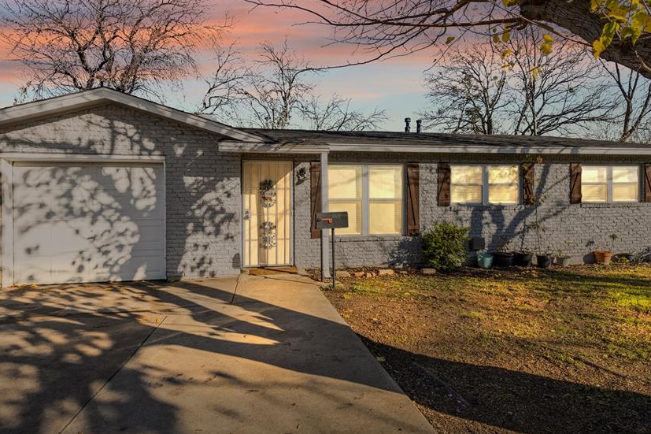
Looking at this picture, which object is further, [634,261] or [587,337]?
[634,261]

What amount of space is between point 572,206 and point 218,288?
9332 mm

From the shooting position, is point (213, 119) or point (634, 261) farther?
point (634, 261)

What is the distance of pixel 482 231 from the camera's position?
10.5 meters

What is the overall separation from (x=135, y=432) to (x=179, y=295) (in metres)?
4.19

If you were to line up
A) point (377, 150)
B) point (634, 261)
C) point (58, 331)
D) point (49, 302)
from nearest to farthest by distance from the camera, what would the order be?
1. point (58, 331)
2. point (49, 302)
3. point (377, 150)
4. point (634, 261)

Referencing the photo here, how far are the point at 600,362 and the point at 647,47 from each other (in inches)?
124

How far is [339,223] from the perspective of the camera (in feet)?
25.1

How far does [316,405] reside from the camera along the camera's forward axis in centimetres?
319

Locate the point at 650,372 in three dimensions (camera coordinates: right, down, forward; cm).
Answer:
(325, 155, 414)

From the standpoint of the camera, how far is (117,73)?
1911 cm

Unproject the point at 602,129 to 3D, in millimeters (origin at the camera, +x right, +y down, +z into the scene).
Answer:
(16116, -5081, 24029)

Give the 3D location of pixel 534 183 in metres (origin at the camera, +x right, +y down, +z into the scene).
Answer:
(5.43, -0.86, 10.75)

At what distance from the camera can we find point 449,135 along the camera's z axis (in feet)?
41.1

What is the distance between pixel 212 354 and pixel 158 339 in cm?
90

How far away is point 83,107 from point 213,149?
2.43 m

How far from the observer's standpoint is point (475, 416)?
3229 millimetres

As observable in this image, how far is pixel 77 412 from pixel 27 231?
233 inches

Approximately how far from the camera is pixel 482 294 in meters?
7.61

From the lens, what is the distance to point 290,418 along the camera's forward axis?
118 inches

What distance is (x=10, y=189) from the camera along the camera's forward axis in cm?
754

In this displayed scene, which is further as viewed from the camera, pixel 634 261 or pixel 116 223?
pixel 634 261

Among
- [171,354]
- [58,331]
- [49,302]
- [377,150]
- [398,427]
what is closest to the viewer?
[398,427]
